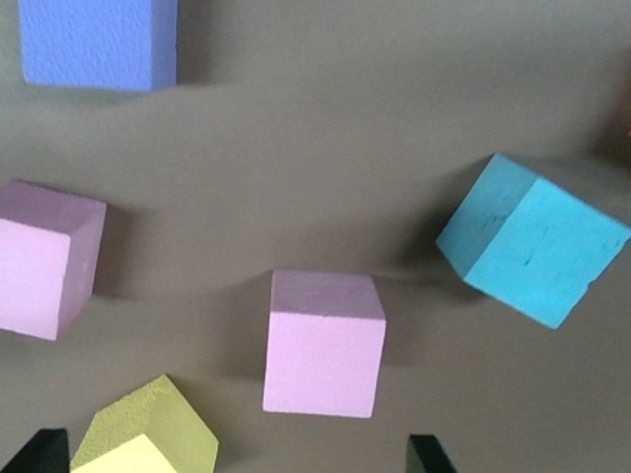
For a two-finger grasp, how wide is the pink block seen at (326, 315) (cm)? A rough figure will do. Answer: 6 cm
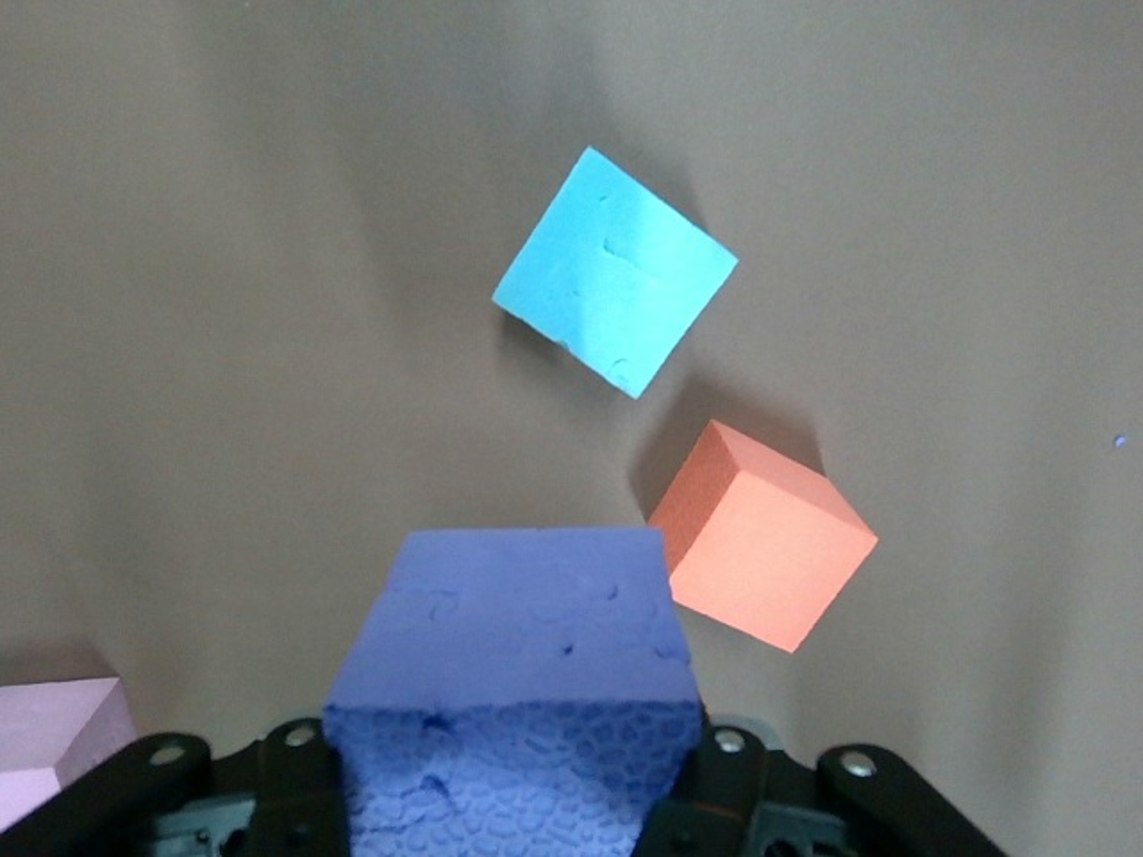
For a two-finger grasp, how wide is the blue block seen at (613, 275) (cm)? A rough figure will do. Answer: 6 cm
